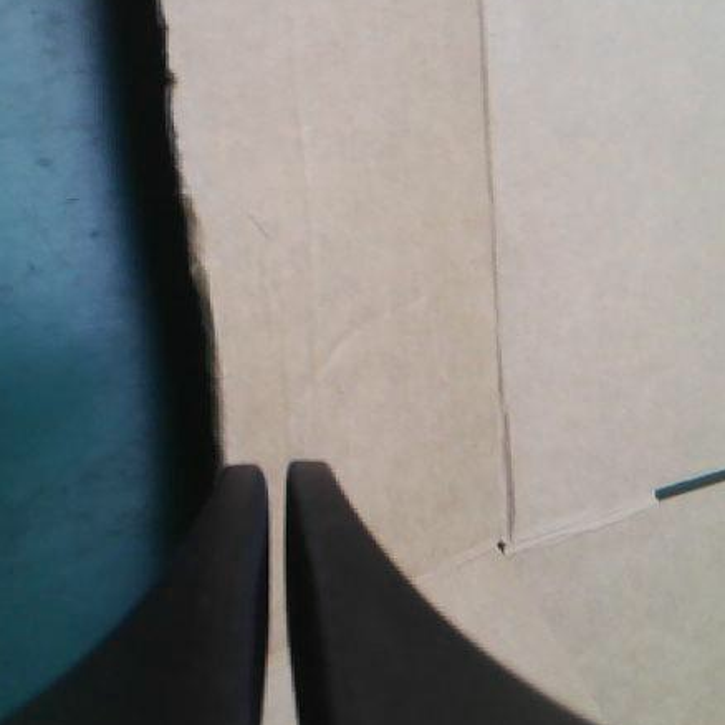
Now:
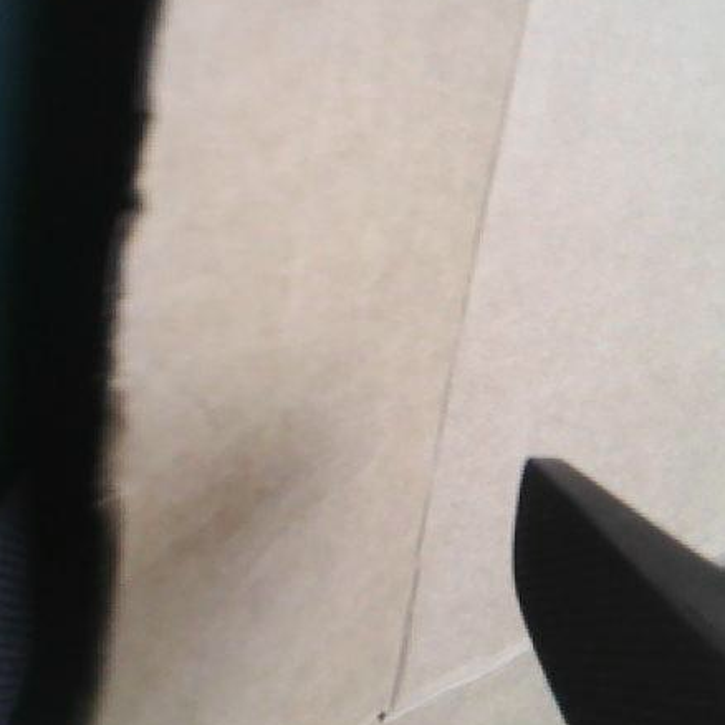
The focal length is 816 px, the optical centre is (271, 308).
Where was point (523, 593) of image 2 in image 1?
on the gripper
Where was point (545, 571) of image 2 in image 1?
on the gripper
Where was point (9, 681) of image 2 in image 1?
on the gripper
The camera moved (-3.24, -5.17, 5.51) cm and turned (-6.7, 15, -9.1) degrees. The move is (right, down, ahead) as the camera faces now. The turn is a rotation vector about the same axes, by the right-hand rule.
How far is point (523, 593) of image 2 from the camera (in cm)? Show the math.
Same point in image 1: it moves with the camera, so can't triangulate
Depth by eye ≈ 11.6 cm
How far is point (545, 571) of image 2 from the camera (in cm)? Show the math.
Same point in image 1: it moves with the camera, so can't triangulate
Depth by eye ≈ 10.8 cm
